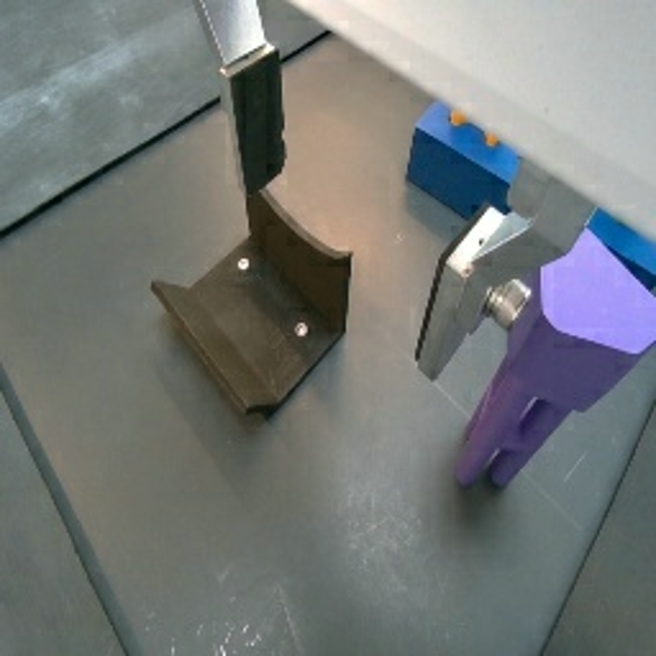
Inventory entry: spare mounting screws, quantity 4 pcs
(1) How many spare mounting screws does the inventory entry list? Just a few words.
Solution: 4 pcs
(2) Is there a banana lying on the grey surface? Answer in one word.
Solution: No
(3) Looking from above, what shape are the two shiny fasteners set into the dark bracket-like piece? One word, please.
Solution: Round
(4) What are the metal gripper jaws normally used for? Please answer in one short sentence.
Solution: They are used to grasp and hold objects.
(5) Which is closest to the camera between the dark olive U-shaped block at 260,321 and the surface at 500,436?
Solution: The surface at 500,436.
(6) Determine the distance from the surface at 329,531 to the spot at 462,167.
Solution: 27.6 cm.
